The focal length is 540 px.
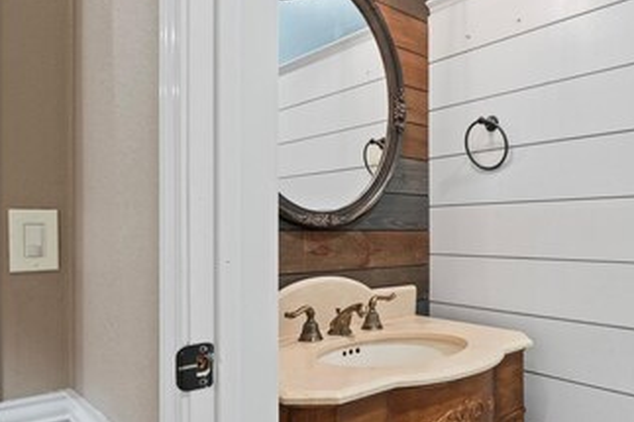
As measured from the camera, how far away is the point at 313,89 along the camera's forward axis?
5.60 ft

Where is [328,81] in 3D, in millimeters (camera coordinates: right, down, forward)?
(52, -398, 1733)

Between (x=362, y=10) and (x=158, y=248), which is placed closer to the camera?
(x=158, y=248)

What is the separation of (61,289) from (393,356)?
0.84 metres

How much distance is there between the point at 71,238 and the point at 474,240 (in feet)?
3.64

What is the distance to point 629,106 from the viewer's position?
127 centimetres

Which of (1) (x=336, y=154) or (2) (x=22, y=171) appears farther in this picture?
(1) (x=336, y=154)

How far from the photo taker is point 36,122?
1.16 m

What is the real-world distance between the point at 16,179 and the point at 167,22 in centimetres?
55

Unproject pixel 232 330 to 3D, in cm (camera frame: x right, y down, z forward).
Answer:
(-10, 16, 74)

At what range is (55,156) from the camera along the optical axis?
3.86ft

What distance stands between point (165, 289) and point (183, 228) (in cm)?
9

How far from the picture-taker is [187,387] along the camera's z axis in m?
0.72

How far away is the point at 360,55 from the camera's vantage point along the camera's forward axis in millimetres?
1777

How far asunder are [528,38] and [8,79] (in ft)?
4.16

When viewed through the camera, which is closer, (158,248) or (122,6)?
(158,248)

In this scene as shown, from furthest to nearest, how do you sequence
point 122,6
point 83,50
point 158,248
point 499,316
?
1. point 499,316
2. point 83,50
3. point 122,6
4. point 158,248

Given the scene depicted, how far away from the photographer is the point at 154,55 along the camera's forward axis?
83 centimetres

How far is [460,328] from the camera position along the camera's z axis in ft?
5.17

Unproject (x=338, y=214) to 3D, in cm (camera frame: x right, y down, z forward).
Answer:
(8, 1, 167)

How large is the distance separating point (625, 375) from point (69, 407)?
1.25 m

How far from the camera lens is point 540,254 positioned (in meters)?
1.49

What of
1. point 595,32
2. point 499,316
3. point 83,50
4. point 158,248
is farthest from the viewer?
point 499,316
